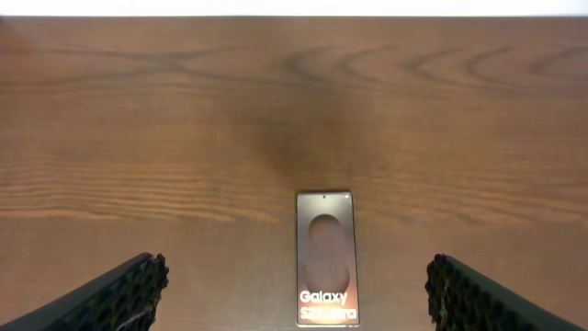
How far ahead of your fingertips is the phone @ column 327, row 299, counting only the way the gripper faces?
About 7.4 inches along the axis.
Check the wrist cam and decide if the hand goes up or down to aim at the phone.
Go down.
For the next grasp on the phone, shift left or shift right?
Right.
